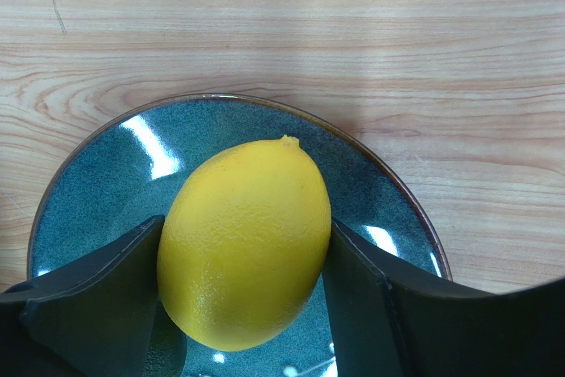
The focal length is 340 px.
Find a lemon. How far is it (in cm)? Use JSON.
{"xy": [244, 244], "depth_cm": 10.8}
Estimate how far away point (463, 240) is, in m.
0.157
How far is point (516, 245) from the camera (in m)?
0.152
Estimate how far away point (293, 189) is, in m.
0.114
